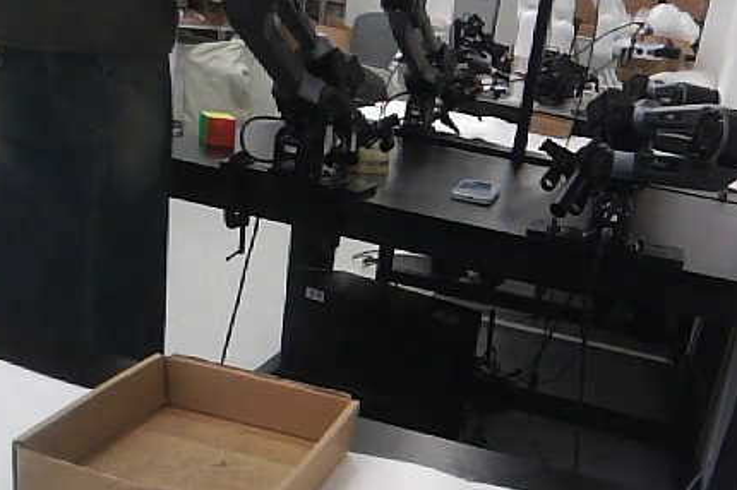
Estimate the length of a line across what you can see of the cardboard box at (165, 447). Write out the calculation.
Actual size ≈ 16.4 cm
Edges: (50, 419), (319, 486)
Size in pixels = sqrt((319 - 50)^2 + (486 - 419)^2) = 277 px
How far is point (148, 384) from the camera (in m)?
0.596
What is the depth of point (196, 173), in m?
1.450
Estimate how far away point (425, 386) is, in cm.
198.6
